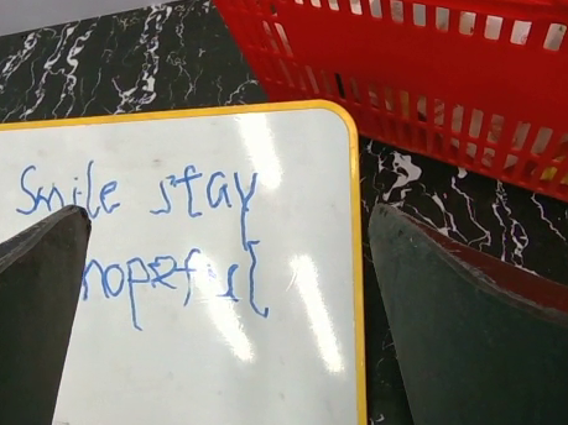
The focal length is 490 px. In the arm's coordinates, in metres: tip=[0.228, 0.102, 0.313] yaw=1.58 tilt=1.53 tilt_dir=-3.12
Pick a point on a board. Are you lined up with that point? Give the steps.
Board: at (218, 335)
Where the gripper would land if it went straight down: (335, 385)
Offset right in the picture ~ -0.077 m
Offset up in the picture ~ 0.037 m
Picture right, in the arm's axes = (cos(yaw), sin(yaw)) = (cos(1.58), sin(1.58)) = (-0.009, 1.000)
Picture up, in the arm's axes = (-sin(yaw), cos(yaw)) = (-1.000, -0.009)
Move = offset right * picture right + offset up * picture up = -0.077 * (-0.009, 1.000) + 0.037 * (-1.000, -0.009) = (-0.036, -0.077) m
New position = tip + move = (0.228, 0.102) + (-0.036, -0.077) = (0.192, 0.025) m
Distance to move = sqrt((-0.036)**2 + (-0.077)**2) = 0.085 m
Lined up (within 0.02 m)? 0.085 >= 0.02, so no
